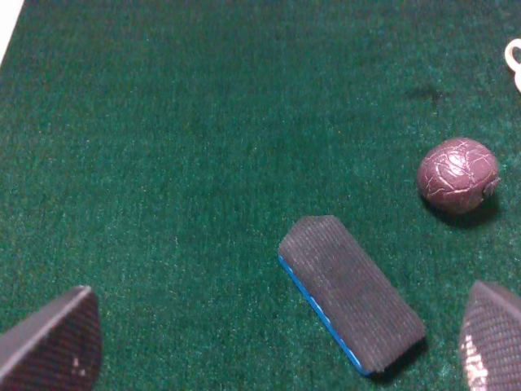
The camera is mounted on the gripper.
Taking depth into account, what's the distance between the block at (349, 293) and the ball at (458, 174)?
Answer: 5.0 in
Do you know how wide the ball is?
Answer: 2.3 in
How far from the camera would you say the ball is?
Answer: 14.8 in
